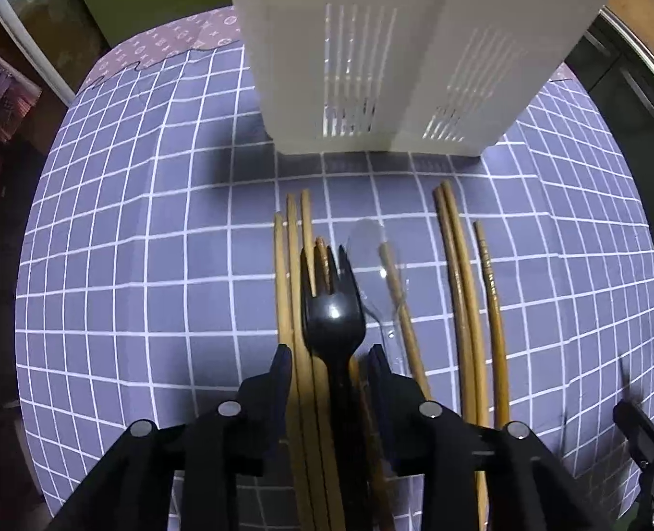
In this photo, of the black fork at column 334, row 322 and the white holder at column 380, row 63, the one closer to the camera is the white holder.
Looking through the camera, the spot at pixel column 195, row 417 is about 12.5 cm away.
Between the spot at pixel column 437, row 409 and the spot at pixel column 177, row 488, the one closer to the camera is the spot at pixel column 437, row 409.
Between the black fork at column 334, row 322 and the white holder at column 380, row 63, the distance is 11.0 cm.
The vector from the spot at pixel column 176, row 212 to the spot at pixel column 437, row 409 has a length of 16.0 cm.
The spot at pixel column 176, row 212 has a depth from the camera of 15.3 cm.
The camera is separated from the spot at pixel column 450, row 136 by 14.3 cm.
